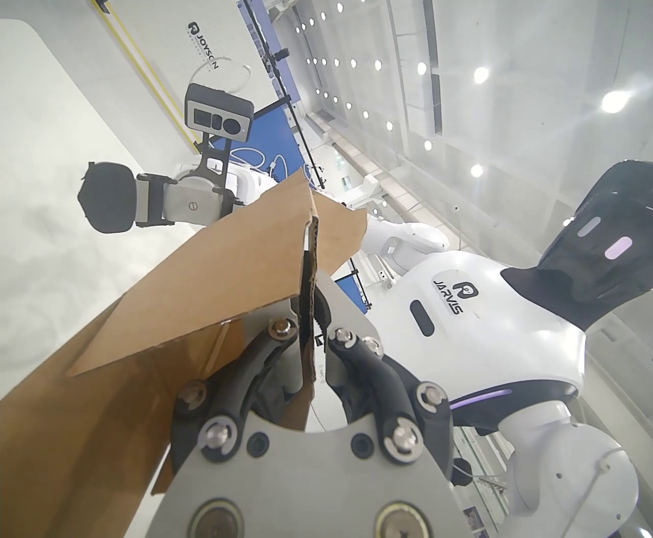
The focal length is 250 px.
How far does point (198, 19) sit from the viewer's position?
202.9 centimetres

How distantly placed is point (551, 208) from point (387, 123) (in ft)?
13.643

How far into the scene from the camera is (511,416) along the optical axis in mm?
308

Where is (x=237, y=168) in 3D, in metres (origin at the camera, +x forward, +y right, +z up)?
(0.374, -0.115, 0.162)

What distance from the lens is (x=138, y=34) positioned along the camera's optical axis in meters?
2.019

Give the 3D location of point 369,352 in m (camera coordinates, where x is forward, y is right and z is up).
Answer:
(0.084, 0.020, -0.027)

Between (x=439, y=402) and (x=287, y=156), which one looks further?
(x=287, y=156)

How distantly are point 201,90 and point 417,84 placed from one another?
6.348 meters

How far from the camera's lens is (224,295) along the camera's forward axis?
0.079 metres

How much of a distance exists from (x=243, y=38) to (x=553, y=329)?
3127 mm

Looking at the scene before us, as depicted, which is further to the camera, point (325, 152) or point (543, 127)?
point (325, 152)

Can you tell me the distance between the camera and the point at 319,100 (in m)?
7.312

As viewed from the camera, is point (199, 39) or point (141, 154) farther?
point (199, 39)

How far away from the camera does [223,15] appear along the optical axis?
6.677 feet

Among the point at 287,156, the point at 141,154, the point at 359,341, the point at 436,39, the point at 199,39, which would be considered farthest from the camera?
the point at 436,39

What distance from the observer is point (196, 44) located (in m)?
2.156

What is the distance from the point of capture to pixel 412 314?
41.6 cm

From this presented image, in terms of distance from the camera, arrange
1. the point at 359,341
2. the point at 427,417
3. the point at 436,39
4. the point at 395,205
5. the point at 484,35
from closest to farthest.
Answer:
1. the point at 427,417
2. the point at 359,341
3. the point at 484,35
4. the point at 436,39
5. the point at 395,205

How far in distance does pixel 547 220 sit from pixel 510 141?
1474 mm

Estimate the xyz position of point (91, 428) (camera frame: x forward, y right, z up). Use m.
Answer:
(0.081, -0.079, -0.056)

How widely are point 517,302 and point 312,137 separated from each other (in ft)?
26.160

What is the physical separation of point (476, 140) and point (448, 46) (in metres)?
1.686

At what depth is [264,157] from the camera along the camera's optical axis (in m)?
2.948
